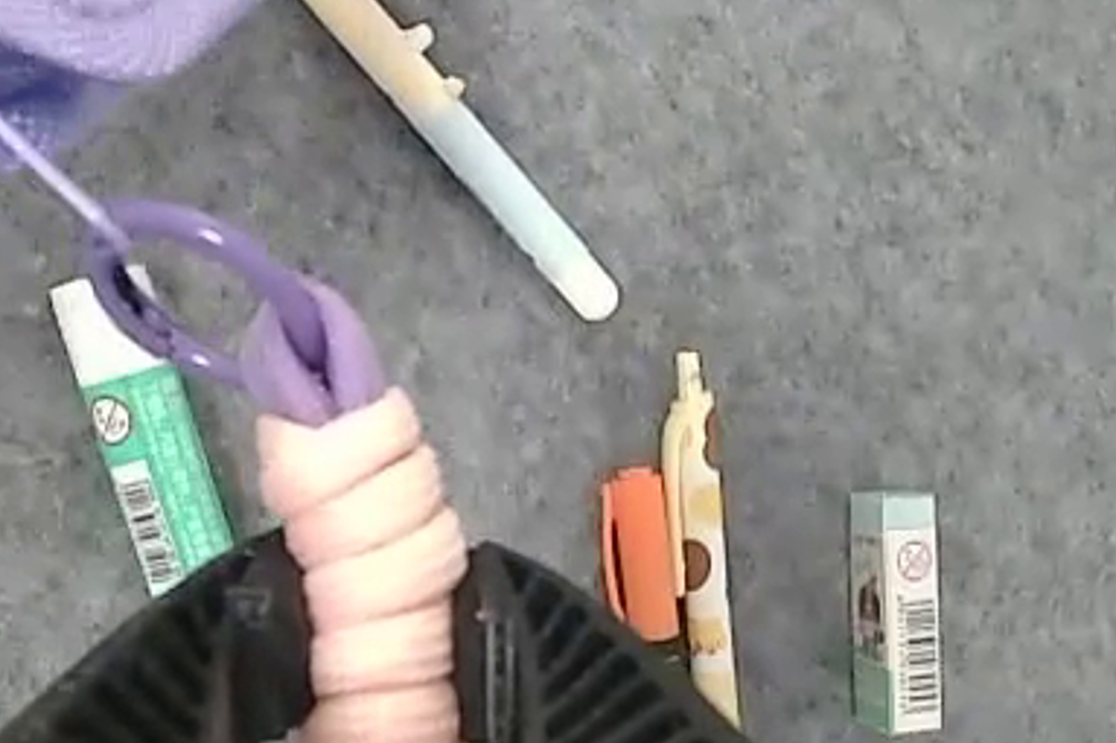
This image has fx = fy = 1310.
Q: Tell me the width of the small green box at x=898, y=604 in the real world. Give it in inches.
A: around 0.8 in
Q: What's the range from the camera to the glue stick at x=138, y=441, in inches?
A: around 10.3 in
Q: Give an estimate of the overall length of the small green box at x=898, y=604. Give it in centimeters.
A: around 6.0 cm
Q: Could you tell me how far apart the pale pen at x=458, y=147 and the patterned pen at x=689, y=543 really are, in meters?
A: around 0.109 m
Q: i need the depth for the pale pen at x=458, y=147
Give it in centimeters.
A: around 29.5 cm
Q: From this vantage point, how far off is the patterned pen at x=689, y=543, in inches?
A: around 12.4 in
